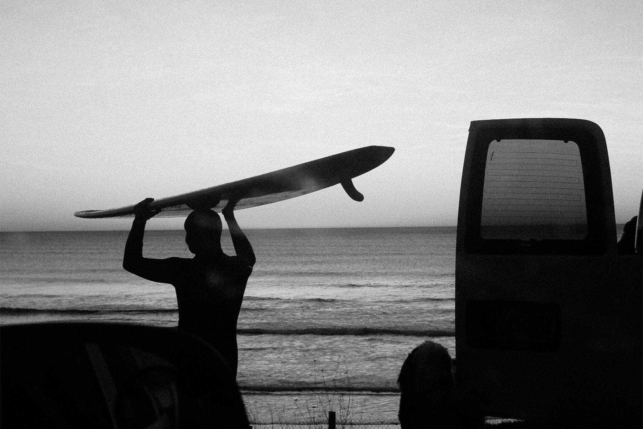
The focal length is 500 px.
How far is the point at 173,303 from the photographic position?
92.6ft

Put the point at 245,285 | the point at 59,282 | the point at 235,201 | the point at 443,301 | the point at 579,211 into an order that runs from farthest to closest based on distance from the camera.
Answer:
1. the point at 59,282
2. the point at 443,301
3. the point at 235,201
4. the point at 245,285
5. the point at 579,211

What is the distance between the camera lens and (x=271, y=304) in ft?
94.2

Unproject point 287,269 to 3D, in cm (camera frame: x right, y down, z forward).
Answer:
(-380, 601, 5569)

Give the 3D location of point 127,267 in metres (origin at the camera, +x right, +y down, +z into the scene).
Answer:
(-1.65, 0.45, 4.29)

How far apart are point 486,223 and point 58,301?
1259 inches

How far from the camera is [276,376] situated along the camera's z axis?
1258 cm

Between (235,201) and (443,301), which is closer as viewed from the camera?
(235,201)

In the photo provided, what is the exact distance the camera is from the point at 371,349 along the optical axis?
16.3 m

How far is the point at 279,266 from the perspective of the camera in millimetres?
59656

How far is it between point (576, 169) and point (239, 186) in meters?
3.18

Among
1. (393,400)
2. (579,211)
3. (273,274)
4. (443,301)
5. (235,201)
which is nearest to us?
(579,211)

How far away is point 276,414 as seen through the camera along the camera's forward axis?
8.95m

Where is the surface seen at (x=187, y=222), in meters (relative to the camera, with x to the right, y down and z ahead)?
(-1.10, 0.07, 4.13)

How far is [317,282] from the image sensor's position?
42844 millimetres

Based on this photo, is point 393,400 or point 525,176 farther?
point 393,400

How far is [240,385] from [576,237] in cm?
1026

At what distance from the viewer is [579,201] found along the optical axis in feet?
9.51

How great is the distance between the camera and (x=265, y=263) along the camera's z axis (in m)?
63.2

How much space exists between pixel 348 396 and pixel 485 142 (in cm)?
876

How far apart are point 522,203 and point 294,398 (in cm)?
859

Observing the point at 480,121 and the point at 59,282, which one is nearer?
the point at 480,121

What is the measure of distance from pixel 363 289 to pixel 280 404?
28.2 meters
